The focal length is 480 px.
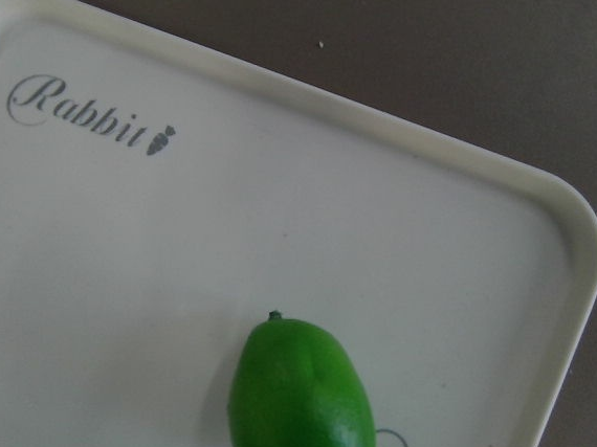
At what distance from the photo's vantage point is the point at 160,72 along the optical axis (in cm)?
23.0

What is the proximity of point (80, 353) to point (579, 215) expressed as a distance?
226 millimetres

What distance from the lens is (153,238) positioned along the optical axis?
0.224 meters

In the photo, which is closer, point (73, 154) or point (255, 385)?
point (255, 385)

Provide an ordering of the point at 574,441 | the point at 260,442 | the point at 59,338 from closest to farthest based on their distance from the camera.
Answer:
the point at 260,442 → the point at 574,441 → the point at 59,338

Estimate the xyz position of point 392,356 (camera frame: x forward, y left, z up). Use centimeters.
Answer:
(20.8, -4.0, -5.7)

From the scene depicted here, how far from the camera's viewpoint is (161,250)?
0.733 feet

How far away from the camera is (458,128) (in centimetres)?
21.4

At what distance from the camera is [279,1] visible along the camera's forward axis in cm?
22.8

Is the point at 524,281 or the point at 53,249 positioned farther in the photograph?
the point at 53,249

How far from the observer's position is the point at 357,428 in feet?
0.539

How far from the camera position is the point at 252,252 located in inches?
8.61

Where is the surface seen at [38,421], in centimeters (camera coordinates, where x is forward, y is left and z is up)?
(22.4, 12.1, -9.2)

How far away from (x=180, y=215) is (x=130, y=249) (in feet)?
0.094

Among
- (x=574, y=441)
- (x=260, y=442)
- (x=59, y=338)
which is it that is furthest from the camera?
(x=59, y=338)

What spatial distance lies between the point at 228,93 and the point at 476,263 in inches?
5.29

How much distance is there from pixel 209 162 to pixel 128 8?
8.9 cm

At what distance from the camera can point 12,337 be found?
0.749ft

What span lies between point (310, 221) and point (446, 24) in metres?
0.108

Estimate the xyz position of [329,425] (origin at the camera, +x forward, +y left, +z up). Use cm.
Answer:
(15.9, -1.0, -6.6)

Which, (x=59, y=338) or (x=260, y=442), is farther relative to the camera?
(x=59, y=338)

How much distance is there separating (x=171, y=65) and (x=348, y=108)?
0.287ft

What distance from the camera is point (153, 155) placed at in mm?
228
